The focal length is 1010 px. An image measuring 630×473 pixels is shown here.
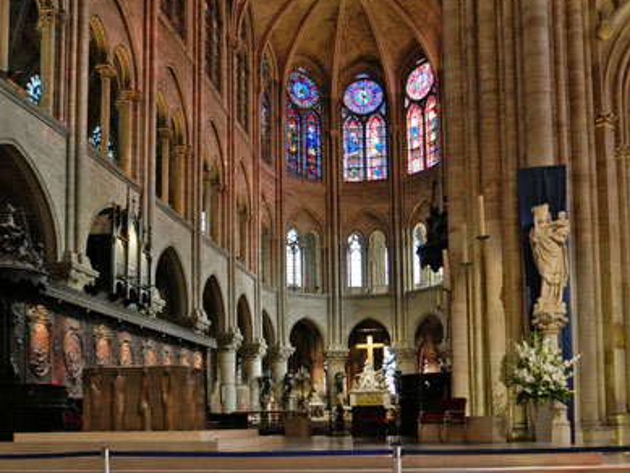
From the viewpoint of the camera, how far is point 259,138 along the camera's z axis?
4147 centimetres

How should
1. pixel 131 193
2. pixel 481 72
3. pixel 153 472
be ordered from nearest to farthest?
pixel 153 472
pixel 481 72
pixel 131 193

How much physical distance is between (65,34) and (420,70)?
25.9 m

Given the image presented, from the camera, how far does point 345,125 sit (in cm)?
4668

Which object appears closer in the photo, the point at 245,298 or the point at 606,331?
the point at 606,331

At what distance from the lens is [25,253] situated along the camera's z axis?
56.7 ft

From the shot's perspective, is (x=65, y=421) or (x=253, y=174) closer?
(x=65, y=421)

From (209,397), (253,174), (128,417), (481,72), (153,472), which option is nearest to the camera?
(153,472)

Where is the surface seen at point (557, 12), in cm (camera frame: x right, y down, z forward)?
(408, -377, 1702)

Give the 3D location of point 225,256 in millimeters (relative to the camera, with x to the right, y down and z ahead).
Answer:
(-3132, 712, 35665)

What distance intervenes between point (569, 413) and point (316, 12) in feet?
106

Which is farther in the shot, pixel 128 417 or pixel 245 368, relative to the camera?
pixel 245 368

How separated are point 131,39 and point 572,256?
14.2 metres

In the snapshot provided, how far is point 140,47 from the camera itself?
2664cm

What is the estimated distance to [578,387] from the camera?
15.7 m

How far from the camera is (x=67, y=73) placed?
70.9 ft

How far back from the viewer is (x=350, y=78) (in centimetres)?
4670

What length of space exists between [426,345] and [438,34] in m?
13.5

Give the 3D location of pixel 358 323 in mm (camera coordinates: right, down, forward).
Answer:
(1941, 3845, 45002)

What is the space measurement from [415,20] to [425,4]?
1476 millimetres

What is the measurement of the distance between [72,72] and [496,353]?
1132 cm

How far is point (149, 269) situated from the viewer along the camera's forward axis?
2595 centimetres

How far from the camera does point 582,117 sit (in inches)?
669
